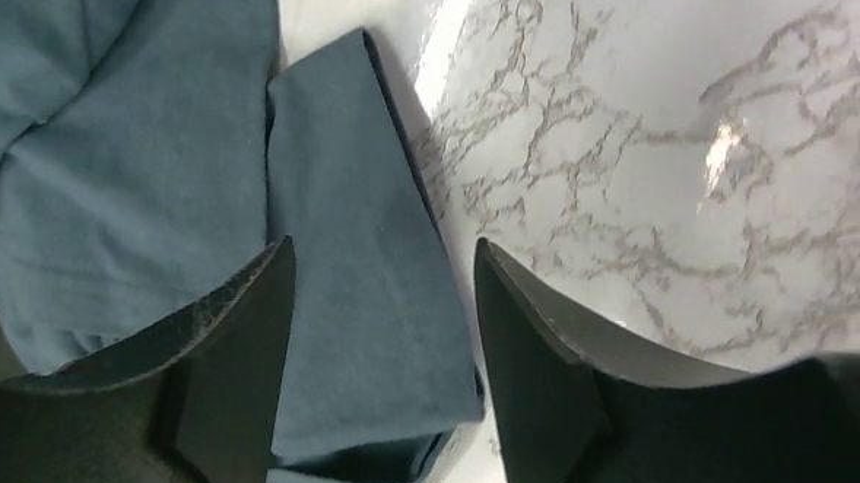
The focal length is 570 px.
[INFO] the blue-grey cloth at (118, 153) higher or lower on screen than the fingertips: Higher.
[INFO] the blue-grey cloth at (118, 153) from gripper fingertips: 12.1 cm.
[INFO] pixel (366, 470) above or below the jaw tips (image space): Below.
